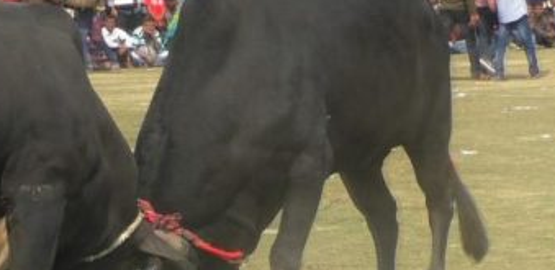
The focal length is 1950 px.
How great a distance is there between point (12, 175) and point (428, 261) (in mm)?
4324

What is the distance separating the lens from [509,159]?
16.1 metres

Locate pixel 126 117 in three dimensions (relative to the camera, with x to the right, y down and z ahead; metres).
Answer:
(-1.59, -0.19, 20.48)

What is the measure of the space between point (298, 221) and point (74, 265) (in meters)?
1.22

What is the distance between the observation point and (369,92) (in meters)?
9.46

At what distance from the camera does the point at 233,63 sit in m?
8.83

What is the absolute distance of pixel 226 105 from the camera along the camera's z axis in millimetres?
8723

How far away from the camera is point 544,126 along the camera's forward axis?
18.8 meters

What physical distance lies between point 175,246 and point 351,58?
1517 millimetres

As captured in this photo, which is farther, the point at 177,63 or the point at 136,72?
the point at 136,72

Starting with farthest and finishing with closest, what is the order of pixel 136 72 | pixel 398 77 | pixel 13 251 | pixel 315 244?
1. pixel 136 72
2. pixel 315 244
3. pixel 398 77
4. pixel 13 251

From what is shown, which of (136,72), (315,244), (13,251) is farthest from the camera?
(136,72)

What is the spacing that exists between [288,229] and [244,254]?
0.23 m

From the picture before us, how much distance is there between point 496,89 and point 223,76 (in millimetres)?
15751

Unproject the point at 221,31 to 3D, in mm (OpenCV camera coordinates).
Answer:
(-255, -471, 8911)

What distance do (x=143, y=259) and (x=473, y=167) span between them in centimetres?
762

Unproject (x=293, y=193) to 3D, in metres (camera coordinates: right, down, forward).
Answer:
(0.07, 0.27, 8.89)

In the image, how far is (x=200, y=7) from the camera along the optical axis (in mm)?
8981

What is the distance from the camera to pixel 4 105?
763 cm

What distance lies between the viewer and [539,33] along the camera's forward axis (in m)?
33.6

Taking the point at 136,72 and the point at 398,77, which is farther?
the point at 136,72

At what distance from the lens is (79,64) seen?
26.5 ft

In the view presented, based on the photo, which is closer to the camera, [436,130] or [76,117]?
[76,117]
